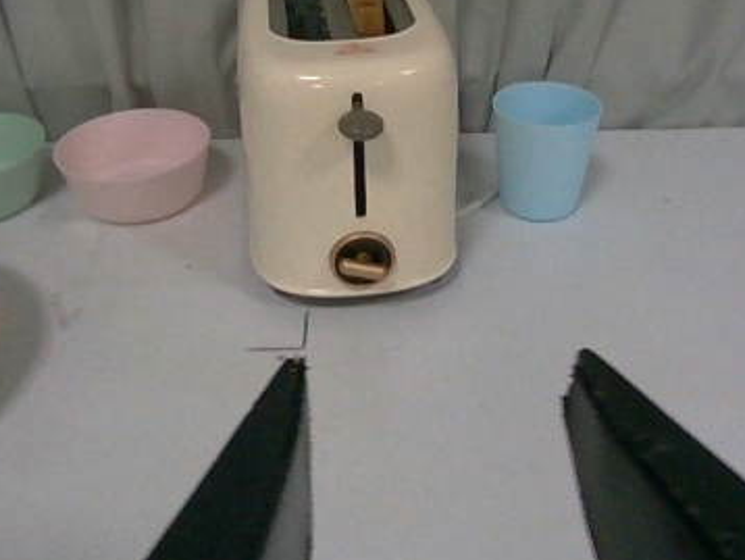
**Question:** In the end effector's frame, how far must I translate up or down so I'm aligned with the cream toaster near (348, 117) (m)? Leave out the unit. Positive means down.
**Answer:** 0.121

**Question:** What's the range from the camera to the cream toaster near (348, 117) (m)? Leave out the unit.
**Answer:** 0.442

